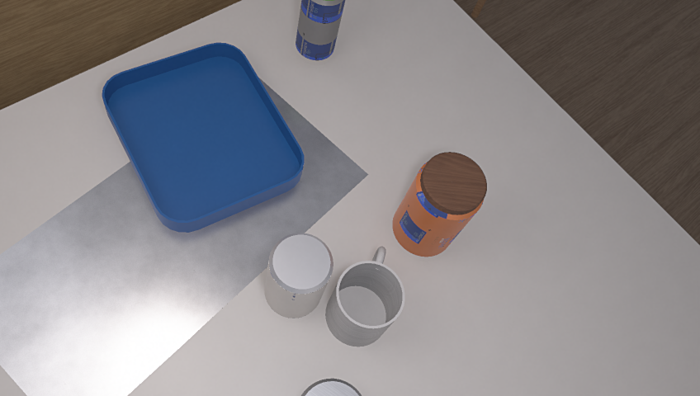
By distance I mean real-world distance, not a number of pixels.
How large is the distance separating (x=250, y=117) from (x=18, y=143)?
0.310 meters

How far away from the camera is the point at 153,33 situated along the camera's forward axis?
135.0 centimetres

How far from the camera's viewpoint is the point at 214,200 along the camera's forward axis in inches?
32.83

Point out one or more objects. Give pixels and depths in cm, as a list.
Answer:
- can (297, 275): 69.6 cm
- tray (202, 135): 87.5 cm

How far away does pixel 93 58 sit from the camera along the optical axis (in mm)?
1288

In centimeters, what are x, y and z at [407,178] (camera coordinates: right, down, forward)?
(8.4, -2.8, 90.6)

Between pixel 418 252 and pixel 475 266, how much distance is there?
0.089 m

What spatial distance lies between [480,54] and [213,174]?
1.624ft

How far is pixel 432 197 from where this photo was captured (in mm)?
726

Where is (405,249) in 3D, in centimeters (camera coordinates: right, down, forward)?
(7.6, 7.1, 84.8)

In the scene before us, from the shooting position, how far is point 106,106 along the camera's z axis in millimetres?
837

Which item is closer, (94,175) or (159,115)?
(94,175)

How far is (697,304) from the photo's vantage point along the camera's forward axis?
0.897 meters

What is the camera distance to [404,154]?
0.924m

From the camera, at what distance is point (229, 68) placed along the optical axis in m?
0.934

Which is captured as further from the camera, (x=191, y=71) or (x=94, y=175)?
(x=191, y=71)

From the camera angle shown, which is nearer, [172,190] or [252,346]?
[252,346]

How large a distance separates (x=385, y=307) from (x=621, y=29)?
2.126 m
